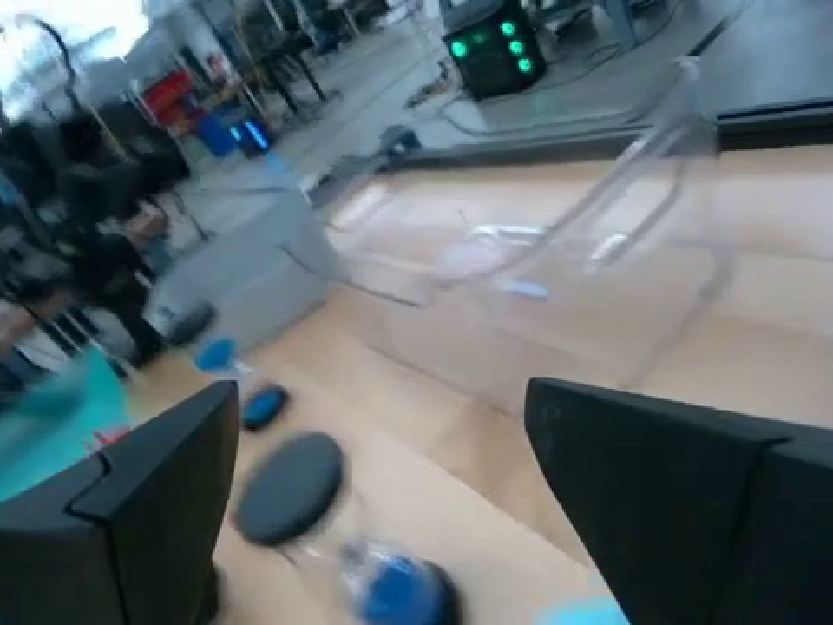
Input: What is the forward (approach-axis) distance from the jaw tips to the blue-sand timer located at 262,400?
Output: Roughly 315 mm.
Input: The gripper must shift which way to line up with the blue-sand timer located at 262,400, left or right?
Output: Left.
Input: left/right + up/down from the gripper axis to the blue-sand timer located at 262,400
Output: Left 72 mm, then down 178 mm.
